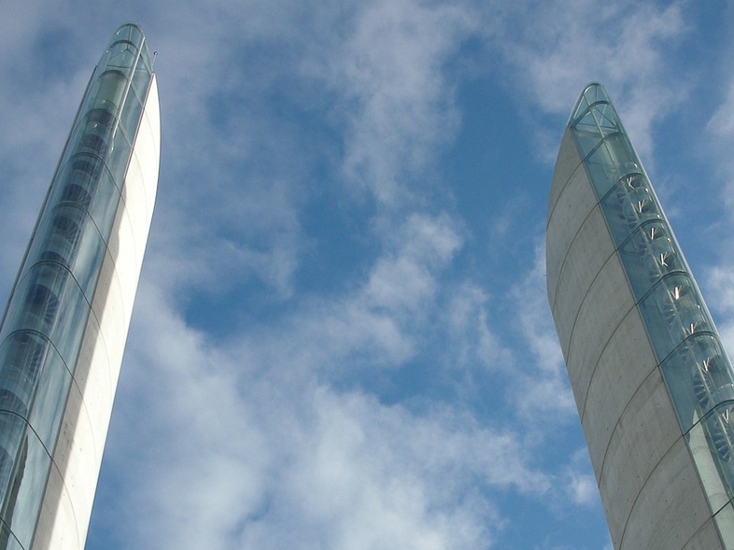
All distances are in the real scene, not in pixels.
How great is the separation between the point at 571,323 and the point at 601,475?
160 inches

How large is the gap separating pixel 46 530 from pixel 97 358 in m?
4.78

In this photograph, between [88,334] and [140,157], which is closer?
[88,334]

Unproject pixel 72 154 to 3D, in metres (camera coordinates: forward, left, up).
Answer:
(23.67, 6.23, 2.54)

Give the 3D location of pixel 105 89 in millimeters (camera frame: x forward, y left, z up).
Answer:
(26586, 6205, 4395)

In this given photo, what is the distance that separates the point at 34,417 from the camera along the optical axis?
1751cm

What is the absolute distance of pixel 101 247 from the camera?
22.3m

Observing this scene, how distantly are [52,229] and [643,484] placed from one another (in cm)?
1190

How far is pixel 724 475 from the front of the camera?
56.7 feet

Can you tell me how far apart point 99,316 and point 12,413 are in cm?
565

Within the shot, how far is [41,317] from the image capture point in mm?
19048

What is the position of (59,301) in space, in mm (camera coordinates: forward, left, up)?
(19577, 5414, -461)

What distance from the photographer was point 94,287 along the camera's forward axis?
21606mm

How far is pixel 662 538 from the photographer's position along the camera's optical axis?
18.7 m

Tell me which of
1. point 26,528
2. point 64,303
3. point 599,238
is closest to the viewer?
point 26,528

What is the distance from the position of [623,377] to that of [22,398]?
11087mm

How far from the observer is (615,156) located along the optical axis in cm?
2492

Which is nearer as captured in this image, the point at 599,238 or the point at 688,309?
the point at 688,309

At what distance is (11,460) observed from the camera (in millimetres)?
16443

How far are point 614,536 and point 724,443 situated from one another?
4.40 metres

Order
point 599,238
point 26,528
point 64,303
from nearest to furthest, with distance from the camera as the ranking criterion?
point 26,528
point 64,303
point 599,238

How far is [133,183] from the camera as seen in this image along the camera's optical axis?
26479 millimetres

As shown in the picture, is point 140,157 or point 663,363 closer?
point 663,363
